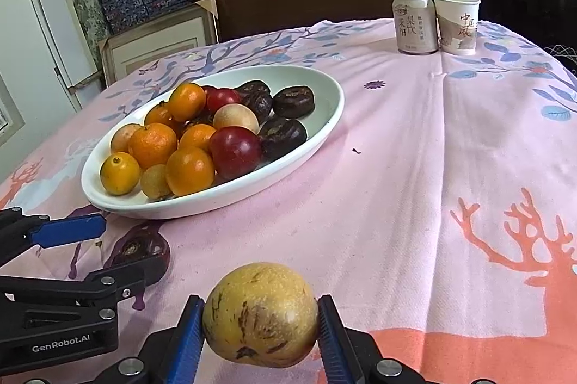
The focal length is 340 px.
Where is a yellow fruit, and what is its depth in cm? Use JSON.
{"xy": [261, 311], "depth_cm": 10.0}
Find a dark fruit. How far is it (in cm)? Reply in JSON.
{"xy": [291, 103], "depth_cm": 29.6}
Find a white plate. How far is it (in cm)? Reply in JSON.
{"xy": [176, 208], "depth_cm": 21.0}
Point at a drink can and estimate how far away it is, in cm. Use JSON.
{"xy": [412, 7], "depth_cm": 35.9}
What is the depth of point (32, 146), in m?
1.198
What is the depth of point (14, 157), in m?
1.122
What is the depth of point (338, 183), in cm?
23.4
